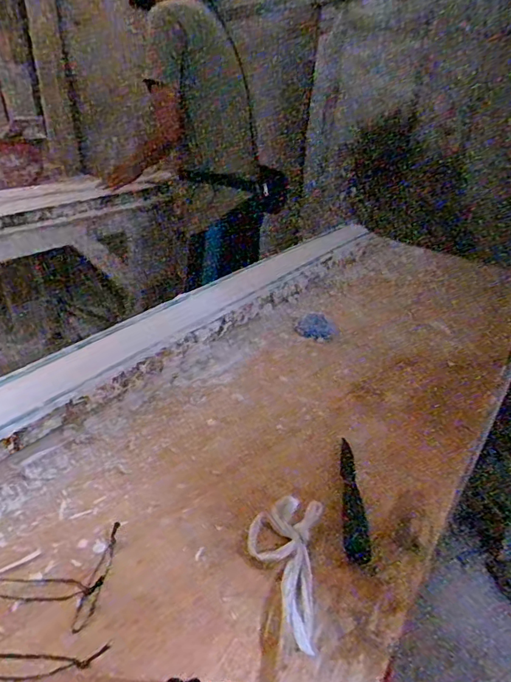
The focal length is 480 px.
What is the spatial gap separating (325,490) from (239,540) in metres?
0.121

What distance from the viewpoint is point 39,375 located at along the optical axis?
0.695m

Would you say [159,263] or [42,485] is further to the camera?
[159,263]

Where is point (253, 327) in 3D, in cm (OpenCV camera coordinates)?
(-0.4, -2.6, 95.2)

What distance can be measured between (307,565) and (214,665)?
0.420 ft

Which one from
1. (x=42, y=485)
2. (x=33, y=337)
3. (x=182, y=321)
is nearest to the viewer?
(x=42, y=485)

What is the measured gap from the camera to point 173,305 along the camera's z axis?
898 mm

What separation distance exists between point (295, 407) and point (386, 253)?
0.511 metres

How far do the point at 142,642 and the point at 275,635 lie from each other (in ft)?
0.395

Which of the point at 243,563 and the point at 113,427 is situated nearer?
the point at 243,563

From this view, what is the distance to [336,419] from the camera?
0.736 m

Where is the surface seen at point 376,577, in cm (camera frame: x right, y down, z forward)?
(12.8, 24.9, 50.8)

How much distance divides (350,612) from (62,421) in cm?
43.4

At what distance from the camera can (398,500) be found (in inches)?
23.33

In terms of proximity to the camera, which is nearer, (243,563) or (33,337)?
(243,563)

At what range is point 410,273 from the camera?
3.428 ft

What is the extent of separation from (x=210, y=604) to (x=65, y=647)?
0.132 metres

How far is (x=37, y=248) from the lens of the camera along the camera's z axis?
1675 mm

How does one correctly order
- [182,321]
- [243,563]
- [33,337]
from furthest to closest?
[33,337] → [182,321] → [243,563]

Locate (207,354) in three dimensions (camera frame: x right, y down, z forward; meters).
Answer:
(-0.085, 0.024, 0.846)

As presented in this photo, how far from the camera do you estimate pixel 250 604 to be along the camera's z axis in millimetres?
468

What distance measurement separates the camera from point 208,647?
1.431 feet

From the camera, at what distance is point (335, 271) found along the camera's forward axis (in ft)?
3.959
